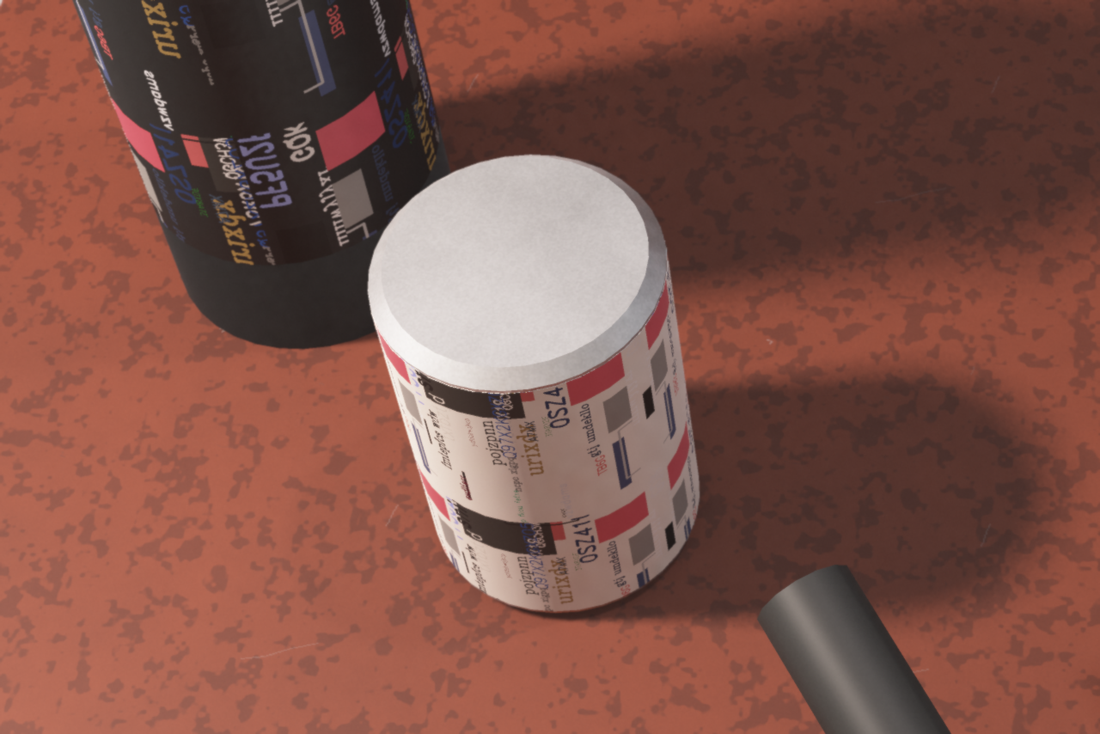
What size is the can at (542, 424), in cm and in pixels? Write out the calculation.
Actual size ≈ 12.6 cm
Edges: (498, 158), (574, 611)
Size in pixels = √((574 − 498)² + (611 − 158)²) = 459 px
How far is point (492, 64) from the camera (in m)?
0.803
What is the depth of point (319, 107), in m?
0.667
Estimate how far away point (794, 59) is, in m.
0.787
